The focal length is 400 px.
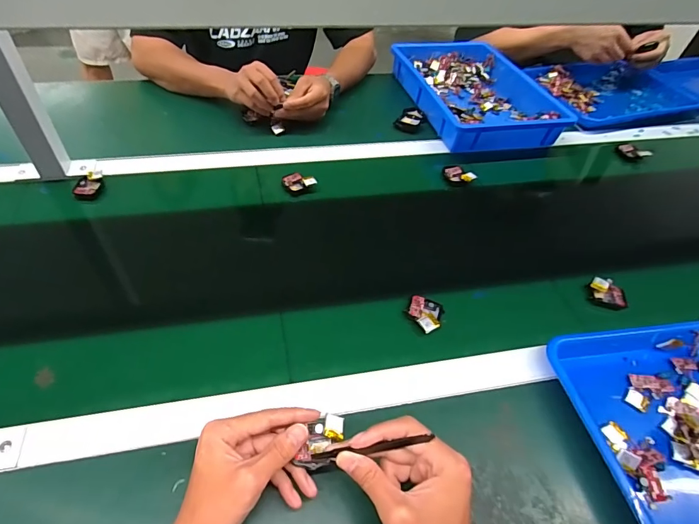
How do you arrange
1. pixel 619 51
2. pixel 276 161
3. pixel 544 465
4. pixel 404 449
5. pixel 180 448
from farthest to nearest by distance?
pixel 619 51 → pixel 276 161 → pixel 544 465 → pixel 180 448 → pixel 404 449

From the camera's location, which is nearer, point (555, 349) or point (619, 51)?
point (555, 349)

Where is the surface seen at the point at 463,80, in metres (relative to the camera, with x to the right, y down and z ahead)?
(0.254, -0.411, 0.928)

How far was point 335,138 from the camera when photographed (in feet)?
2.445

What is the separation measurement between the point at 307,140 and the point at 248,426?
21.46 inches

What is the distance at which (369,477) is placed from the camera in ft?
1.045

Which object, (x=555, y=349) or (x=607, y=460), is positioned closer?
(x=607, y=460)

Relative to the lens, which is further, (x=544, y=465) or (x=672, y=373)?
(x=672, y=373)

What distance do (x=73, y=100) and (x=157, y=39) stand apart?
8.47 inches

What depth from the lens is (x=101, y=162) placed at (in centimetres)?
62.0

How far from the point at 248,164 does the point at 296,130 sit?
144mm

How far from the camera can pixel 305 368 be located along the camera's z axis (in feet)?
1.489

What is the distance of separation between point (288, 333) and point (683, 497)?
41.8 cm

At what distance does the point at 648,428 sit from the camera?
1.504ft

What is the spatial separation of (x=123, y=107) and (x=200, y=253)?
0.368 m

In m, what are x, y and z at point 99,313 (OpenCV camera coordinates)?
(-0.517, 0.106, 0.769)

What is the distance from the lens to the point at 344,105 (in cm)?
82.3

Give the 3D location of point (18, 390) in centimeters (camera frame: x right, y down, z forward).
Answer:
(-35.4, 13.8, 38.8)

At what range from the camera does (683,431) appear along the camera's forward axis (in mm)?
444

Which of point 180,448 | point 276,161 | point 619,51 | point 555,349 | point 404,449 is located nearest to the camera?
point 404,449

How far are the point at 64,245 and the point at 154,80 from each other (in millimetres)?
388

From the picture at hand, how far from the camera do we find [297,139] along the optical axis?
2.401 feet

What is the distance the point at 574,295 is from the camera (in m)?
0.578
